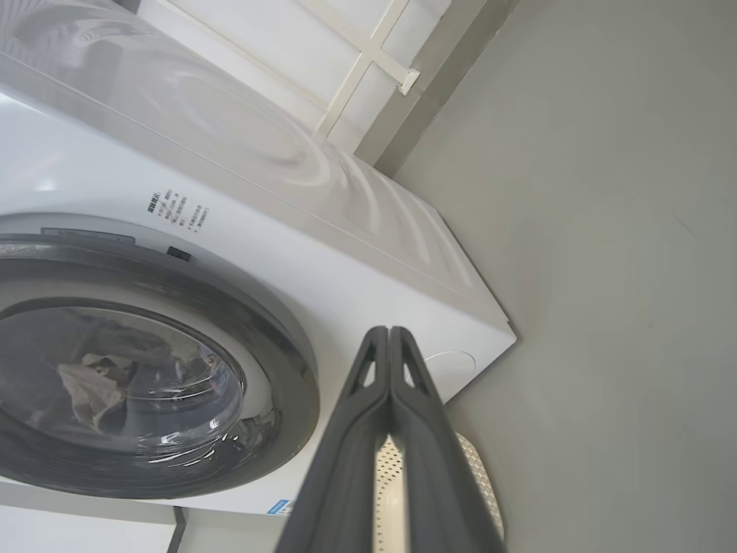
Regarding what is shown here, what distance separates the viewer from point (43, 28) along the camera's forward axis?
0.34 m

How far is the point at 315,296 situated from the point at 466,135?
0.62 meters

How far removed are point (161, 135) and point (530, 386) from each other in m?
0.50

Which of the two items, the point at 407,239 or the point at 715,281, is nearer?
the point at 715,281

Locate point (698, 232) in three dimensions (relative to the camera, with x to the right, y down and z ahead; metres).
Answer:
(0.345, -0.046, 0.373)

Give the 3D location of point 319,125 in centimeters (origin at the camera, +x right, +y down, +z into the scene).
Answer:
(-13.4, -41.6, 103.2)

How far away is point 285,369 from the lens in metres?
0.40

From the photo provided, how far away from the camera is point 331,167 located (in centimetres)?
55.5

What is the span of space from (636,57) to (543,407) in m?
0.52

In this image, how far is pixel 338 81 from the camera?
3.288 feet

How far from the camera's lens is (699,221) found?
0.38 meters

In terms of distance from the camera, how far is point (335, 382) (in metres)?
0.49

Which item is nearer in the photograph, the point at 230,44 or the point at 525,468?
the point at 525,468

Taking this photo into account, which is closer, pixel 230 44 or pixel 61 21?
pixel 61 21

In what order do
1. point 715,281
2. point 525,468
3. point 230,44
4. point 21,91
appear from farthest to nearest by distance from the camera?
1. point 230,44
2. point 525,468
3. point 715,281
4. point 21,91

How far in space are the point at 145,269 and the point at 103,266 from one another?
3.1 cm

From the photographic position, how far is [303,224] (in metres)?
0.37

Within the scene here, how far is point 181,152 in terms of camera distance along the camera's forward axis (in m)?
0.33

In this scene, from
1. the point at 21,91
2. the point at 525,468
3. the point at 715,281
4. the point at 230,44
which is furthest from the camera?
the point at 230,44

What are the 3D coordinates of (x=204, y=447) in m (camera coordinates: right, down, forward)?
(-0.227, 0.237, 0.520)

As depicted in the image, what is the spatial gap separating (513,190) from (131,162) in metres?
0.57

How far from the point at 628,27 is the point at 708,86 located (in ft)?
0.71

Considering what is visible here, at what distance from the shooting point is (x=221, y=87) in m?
0.52
